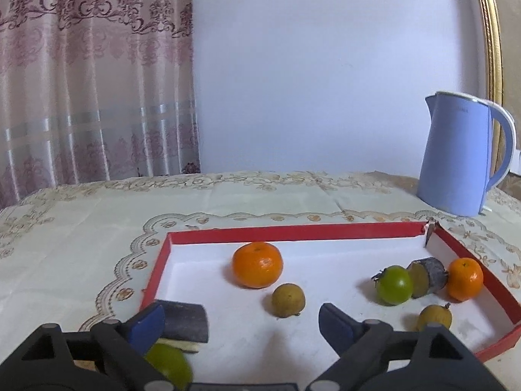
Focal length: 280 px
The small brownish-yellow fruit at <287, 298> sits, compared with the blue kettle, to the left in the photo.
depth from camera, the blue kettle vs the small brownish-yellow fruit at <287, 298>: farther
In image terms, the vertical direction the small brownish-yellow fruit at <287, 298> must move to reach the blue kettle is up.
